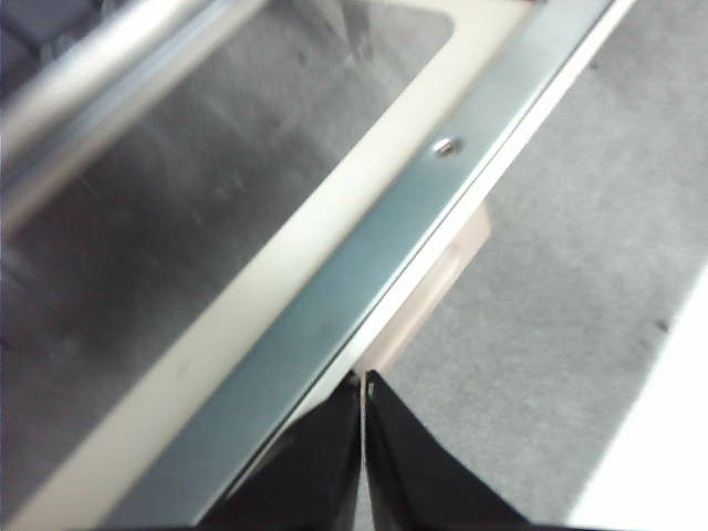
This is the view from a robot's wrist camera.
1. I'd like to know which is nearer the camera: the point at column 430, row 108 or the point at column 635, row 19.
point at column 430, row 108
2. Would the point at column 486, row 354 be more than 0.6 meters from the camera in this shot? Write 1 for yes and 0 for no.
0
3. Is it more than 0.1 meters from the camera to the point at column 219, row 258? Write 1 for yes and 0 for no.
1
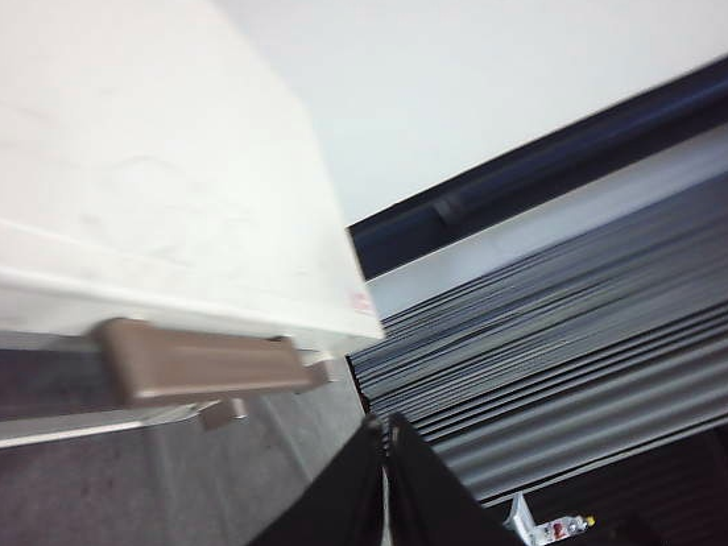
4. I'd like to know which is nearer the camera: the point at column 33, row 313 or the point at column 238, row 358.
point at column 33, row 313
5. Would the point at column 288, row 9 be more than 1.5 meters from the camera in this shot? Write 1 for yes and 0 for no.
0
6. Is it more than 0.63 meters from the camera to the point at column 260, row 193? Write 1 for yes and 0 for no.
0
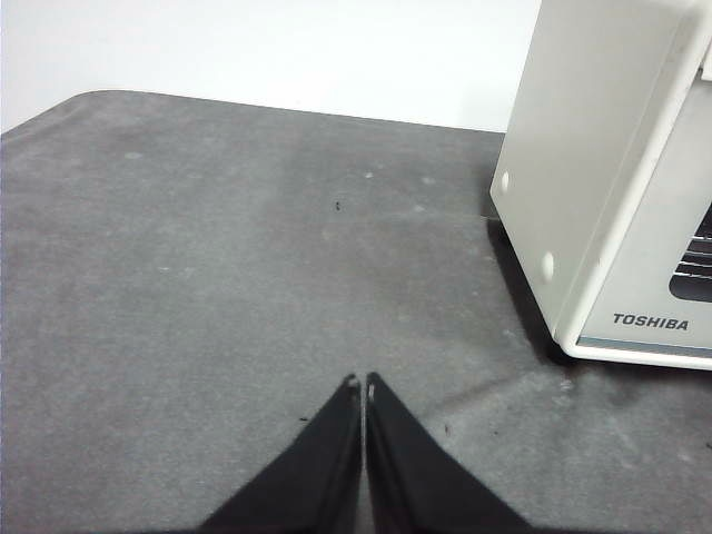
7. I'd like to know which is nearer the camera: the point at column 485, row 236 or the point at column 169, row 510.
point at column 169, row 510
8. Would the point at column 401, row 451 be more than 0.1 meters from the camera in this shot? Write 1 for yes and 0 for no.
0
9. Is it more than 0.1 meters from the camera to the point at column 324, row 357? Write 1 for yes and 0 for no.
1
